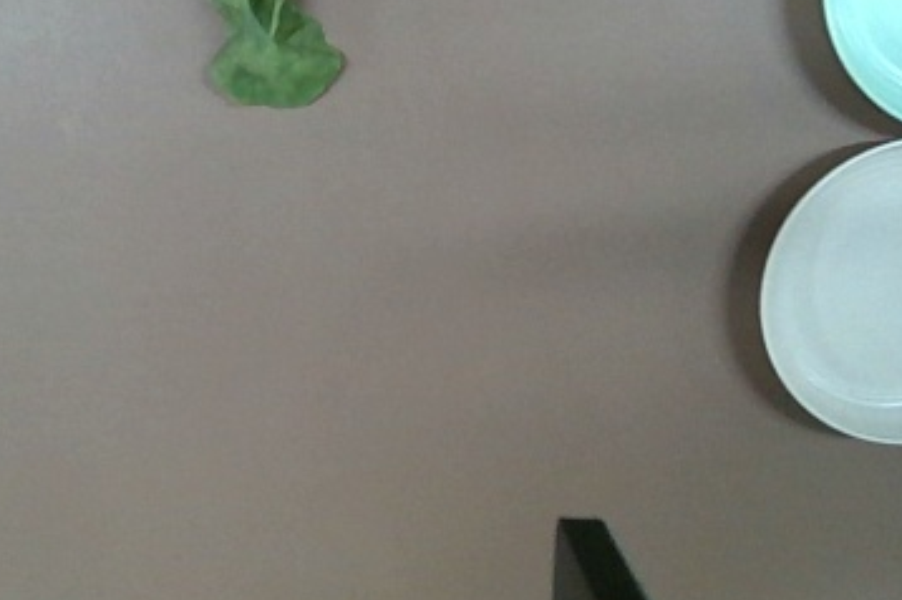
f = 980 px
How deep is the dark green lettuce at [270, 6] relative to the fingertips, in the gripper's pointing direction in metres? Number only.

0.413

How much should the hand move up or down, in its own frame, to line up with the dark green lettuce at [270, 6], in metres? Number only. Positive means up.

0.137

